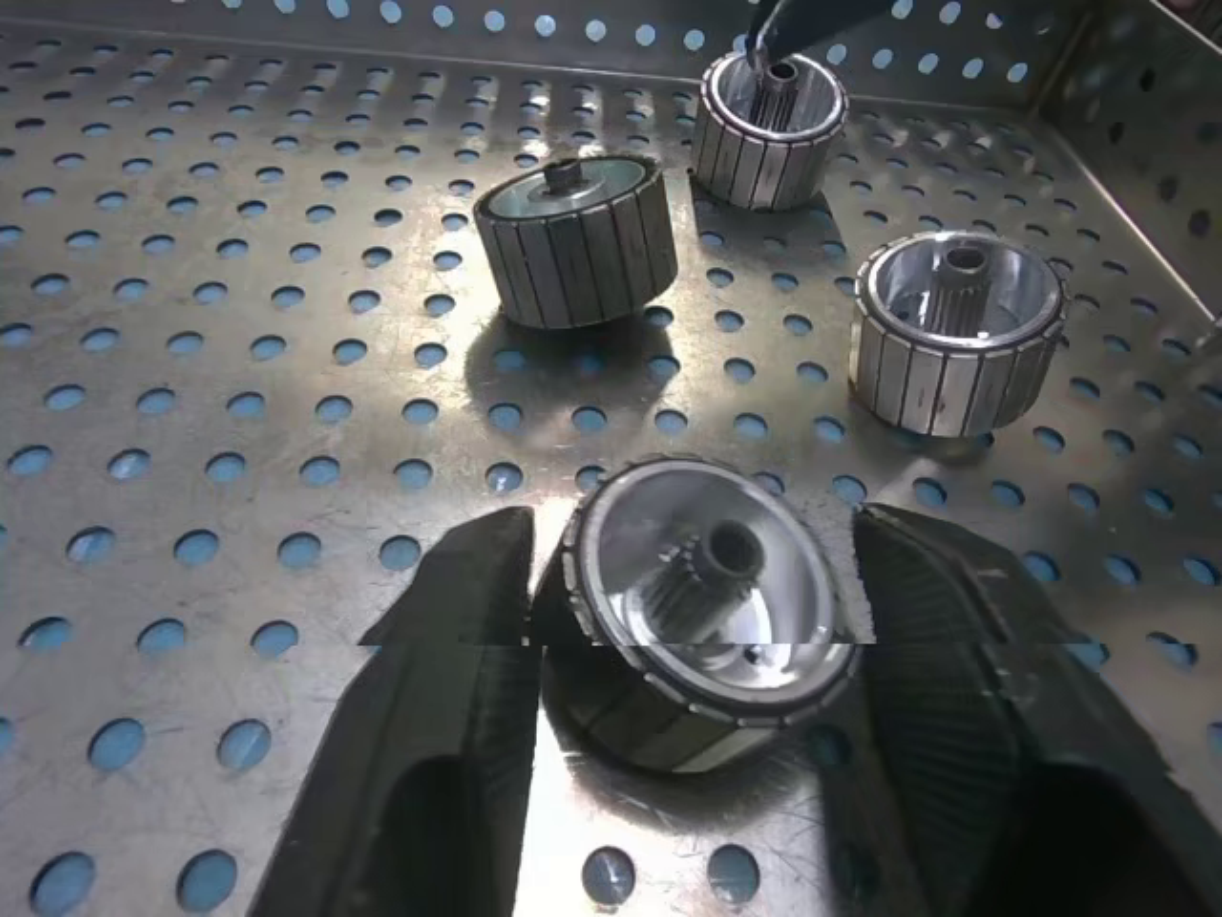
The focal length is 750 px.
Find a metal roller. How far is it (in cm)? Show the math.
Position in the image: (579, 243)
Edge pixels: (490, 257), (669, 225)
Apparent size = √((669 - 490)² + (257 - 225)²) = 182 px
Actual size ≈ 3.5 cm
Distance = focal length · actual size / apparent size = 750 · 3.5 / 182 = 14.4 cm
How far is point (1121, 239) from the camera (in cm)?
19.7
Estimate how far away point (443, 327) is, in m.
0.149
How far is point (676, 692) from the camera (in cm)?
8.2
